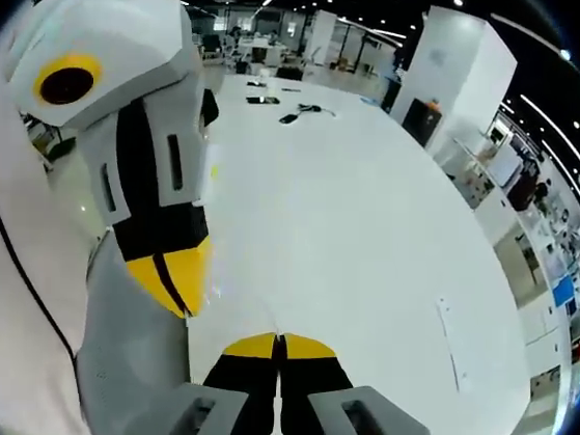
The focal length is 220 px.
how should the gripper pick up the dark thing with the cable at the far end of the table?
grip it by its solid body and lift slowly so the cable doesn't snag.

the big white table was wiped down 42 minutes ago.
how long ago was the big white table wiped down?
42 minutes ago

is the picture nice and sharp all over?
no, it's rather soft and grainy, and the background is blurry.

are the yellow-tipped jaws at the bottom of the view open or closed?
closed, or very nearly

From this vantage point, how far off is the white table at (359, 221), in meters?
0.563m

